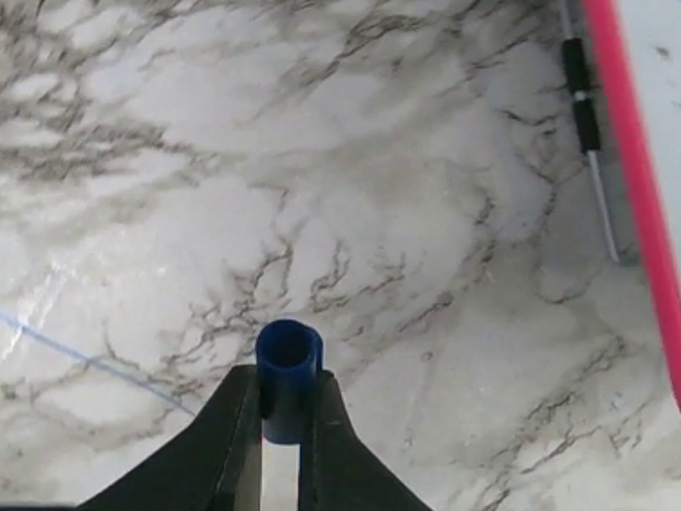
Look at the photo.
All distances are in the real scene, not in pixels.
Operator: How much distance lies between point [255, 159] and point [577, 473], point to point?
Robot: 0.225 meters
Operator: does point [255, 159] exceed 0.5 meters in distance from the camera
Robot: no
Operator: Depth check: which is nearer the camera, point [485, 168] or point [322, 483]?
Robot: point [322, 483]
Operator: Find the distance between point [649, 266] and the camera.
Robot: 0.188 meters
